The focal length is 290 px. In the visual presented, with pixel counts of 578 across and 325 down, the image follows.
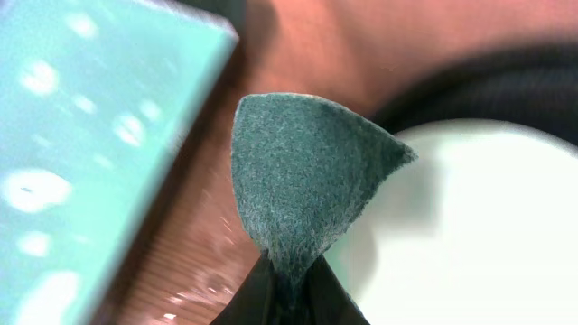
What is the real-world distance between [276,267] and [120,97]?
0.517ft

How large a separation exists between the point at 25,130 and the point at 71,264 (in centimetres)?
8.7

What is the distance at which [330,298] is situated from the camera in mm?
64

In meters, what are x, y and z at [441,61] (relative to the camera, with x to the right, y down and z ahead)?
(0.094, -0.064, 0.182)

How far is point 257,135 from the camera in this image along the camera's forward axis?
9.3cm

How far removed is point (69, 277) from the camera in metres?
0.15

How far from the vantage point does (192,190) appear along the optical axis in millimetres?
167

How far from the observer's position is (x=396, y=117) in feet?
0.57

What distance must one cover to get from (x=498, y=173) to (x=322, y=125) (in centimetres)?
12.8

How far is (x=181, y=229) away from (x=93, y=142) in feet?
0.25

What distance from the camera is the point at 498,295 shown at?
5.72 inches

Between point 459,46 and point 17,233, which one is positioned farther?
point 459,46

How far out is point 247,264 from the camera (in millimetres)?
158

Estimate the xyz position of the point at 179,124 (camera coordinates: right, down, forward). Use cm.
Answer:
(-6.6, -2.3, 17.2)

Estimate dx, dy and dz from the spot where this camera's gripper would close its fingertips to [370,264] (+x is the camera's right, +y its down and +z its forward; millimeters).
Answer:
(42, 18, 56)

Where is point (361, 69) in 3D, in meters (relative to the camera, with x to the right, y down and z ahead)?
(0.044, -0.058, 0.182)

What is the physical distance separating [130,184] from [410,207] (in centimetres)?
15.6

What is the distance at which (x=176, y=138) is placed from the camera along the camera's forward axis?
170mm

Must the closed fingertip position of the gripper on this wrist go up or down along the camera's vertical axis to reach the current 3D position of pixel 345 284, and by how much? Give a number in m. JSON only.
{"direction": "down", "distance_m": 0.028}

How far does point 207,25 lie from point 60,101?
0.10 meters

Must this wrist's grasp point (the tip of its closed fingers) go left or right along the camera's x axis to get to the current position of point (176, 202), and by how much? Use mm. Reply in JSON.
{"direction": "left", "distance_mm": 64}

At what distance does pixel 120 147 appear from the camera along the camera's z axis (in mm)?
170

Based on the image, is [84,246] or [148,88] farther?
[148,88]

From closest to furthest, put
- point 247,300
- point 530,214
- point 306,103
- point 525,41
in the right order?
point 247,300 → point 306,103 → point 530,214 → point 525,41

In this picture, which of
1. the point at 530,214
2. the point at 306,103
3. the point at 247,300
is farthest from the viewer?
the point at 530,214

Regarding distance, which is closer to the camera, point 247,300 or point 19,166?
point 247,300

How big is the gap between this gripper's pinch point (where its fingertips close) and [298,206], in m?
0.03
